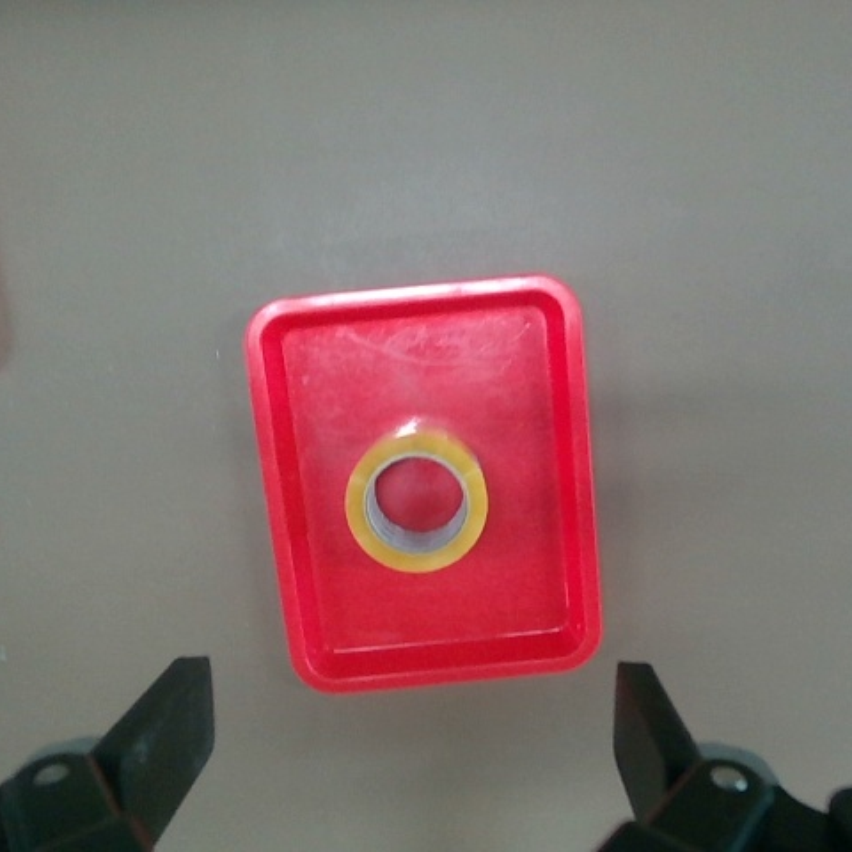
Standing equally far from each, which of the red tray at pixel (435, 382) or the tape would call for the longer focal length to fill the shot? -> the tape
If the red tray at pixel (435, 382) rested centered on top of the tape, would it hide the tape from a camera looking straight down? -> yes
